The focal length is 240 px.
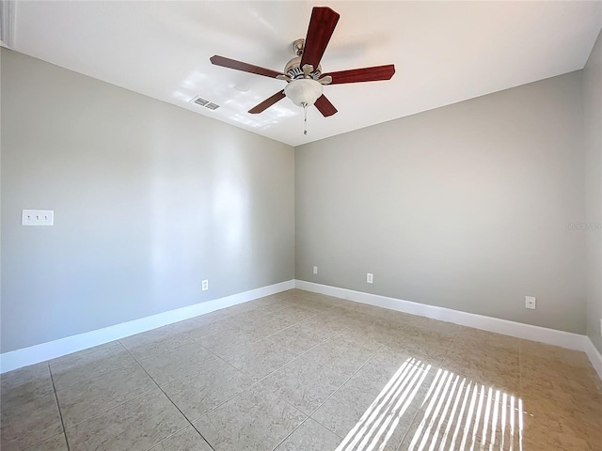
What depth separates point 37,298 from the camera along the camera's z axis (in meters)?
1.97

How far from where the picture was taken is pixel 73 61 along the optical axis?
2006 millimetres

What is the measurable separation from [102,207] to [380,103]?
308 cm

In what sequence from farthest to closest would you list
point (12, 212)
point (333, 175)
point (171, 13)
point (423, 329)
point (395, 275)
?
point (333, 175)
point (395, 275)
point (423, 329)
point (12, 212)
point (171, 13)

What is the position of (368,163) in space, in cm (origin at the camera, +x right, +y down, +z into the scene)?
(95, -88, 337)

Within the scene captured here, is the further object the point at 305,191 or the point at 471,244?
the point at 305,191

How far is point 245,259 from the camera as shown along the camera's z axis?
3537 millimetres

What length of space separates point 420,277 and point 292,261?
209 centimetres

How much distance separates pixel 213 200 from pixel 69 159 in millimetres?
1389

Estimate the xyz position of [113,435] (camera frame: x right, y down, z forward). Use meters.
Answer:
(-1.00, 1.12, 1.27)

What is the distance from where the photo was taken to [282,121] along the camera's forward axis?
3191 millimetres

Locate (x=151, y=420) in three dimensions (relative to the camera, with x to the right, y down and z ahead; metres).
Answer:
(-0.85, 1.11, 1.37)

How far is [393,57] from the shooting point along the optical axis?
1960 mm

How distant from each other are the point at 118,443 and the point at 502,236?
337 centimetres

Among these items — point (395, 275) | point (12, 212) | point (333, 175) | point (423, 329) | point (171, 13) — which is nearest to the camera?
point (171, 13)

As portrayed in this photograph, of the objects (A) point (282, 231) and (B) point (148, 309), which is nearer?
(B) point (148, 309)

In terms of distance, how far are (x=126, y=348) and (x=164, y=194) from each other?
1.56 meters

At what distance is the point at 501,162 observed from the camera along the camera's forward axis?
2.44 meters

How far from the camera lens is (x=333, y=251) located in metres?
3.75

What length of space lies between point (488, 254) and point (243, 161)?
322 cm

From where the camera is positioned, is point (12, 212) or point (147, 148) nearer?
point (12, 212)

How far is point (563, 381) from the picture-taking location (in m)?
1.68

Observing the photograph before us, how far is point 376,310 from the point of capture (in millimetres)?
3102
